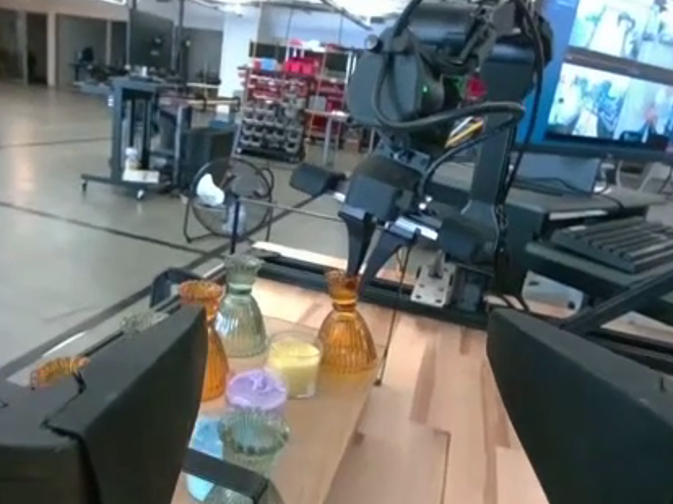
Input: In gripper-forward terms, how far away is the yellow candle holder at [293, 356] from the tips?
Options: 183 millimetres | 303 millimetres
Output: 303 millimetres
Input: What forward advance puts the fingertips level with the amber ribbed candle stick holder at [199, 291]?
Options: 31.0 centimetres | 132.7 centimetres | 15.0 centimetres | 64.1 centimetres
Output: 31.0 centimetres
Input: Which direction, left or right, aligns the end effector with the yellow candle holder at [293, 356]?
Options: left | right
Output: left
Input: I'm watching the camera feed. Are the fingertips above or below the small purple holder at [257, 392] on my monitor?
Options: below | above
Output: above
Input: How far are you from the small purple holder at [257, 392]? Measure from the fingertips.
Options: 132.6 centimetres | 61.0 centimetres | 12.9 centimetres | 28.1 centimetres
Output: 28.1 centimetres
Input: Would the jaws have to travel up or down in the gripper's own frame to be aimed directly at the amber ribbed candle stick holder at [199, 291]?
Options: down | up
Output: down
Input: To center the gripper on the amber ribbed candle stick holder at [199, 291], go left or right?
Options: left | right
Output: left
